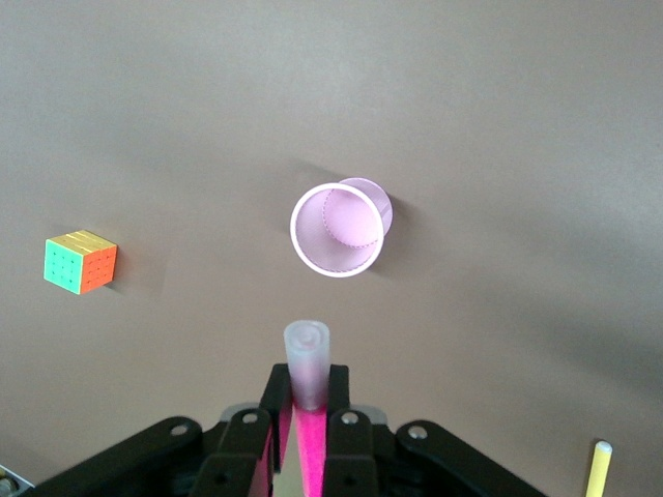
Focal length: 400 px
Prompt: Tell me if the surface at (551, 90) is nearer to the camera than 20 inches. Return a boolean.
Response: True

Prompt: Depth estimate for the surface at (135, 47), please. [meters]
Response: It's about 0.480 meters away.

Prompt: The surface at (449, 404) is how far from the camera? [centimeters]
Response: 49.9 centimeters, roughly.

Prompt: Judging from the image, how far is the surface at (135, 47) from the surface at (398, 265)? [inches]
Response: Close to 16.2 inches.

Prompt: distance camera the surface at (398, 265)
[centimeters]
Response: The surface at (398, 265) sits about 46.8 centimeters away.

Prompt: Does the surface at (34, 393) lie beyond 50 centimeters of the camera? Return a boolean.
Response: True

